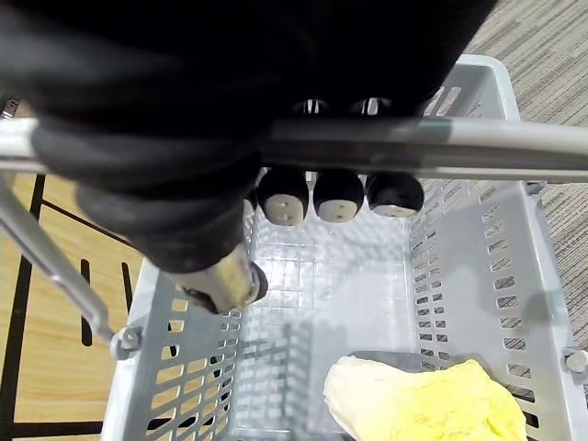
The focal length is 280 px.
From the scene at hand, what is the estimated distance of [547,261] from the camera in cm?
17.1

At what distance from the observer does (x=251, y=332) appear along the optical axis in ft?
1.110

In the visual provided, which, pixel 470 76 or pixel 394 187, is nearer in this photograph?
pixel 394 187

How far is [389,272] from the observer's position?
363mm

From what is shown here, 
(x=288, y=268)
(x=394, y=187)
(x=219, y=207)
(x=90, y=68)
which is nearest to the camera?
(x=90, y=68)

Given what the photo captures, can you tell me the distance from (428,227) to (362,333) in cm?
14.9

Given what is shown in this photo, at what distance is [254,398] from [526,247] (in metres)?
0.302

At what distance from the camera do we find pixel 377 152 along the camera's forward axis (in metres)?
0.077

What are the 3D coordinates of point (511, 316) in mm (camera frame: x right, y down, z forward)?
(154, 59, 190)

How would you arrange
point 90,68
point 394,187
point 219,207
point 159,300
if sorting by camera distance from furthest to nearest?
1. point 159,300
2. point 394,187
3. point 219,207
4. point 90,68

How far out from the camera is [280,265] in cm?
36.6

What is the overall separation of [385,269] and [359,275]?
0.035 metres

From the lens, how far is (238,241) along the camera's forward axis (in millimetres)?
77

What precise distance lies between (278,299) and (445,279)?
0.189 m

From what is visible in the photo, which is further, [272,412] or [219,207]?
[272,412]

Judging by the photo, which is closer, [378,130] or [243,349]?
[378,130]

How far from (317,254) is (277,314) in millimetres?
95

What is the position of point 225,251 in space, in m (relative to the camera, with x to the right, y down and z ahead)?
(-0.017, 0.005, 0.075)

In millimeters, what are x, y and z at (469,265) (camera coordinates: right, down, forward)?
(160, 30, 242)

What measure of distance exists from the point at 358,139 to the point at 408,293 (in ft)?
1.070

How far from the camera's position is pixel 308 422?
311mm

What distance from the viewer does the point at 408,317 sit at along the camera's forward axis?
1.125 feet

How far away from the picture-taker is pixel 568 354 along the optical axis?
15.0 cm
